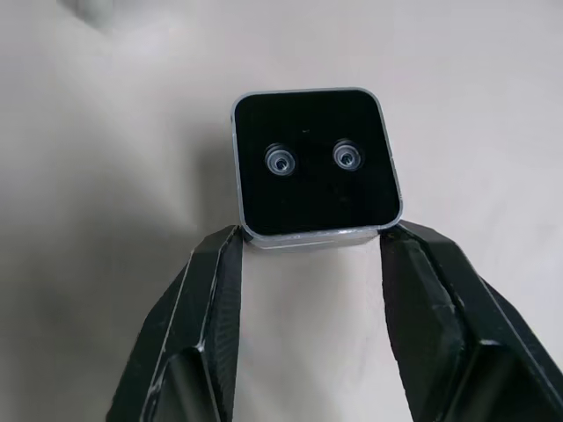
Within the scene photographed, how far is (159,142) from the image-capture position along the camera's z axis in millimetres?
138

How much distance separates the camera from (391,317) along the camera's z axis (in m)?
0.086

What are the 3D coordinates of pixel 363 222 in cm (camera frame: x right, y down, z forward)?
(2.2, 0.3, 9.0)

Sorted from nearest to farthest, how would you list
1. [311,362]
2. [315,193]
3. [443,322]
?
1. [443,322]
2. [315,193]
3. [311,362]

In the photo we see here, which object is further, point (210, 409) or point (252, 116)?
point (252, 116)

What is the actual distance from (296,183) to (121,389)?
2.36 inches

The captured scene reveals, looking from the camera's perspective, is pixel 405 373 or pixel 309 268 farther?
pixel 309 268

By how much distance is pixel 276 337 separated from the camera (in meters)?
0.119

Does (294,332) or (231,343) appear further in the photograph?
(294,332)

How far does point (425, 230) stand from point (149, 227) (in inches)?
3.58

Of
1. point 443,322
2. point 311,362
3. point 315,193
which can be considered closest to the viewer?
point 443,322

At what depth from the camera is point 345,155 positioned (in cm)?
9.5

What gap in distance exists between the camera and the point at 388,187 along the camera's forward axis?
0.093 metres

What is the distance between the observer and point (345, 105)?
98mm

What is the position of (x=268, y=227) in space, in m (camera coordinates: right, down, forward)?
(-0.002, 0.005, 0.089)

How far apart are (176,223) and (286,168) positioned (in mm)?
54

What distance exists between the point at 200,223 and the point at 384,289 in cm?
6.9

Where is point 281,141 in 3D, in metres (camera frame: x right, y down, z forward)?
(0.001, -0.018, 0.094)

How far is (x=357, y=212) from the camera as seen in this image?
9.1 cm

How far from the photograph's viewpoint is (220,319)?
0.067 m

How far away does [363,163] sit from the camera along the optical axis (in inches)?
3.73

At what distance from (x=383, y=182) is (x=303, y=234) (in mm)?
26
